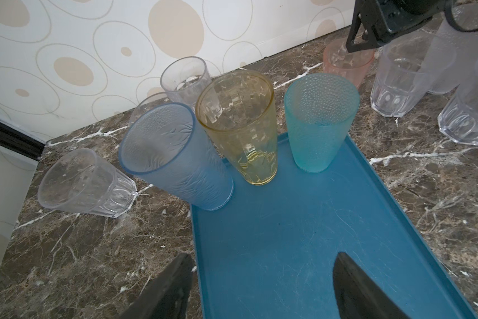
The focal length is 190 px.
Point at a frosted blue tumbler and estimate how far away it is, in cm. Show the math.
Location: (184, 168)
Opposite edges: (165, 190), (198, 123)
Size in pixels = √((198 - 165)² + (190 - 123)²) = 75 px
Physical size ≈ 7.5 cm
Distance from the camera = focal length · physical size / size in pixels = 190 · 7.5 / 75 = 19.0 cm
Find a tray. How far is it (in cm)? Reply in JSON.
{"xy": [270, 242], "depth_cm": 25.3}
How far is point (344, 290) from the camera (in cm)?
8.3
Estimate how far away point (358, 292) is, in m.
0.071
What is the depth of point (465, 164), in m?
0.263
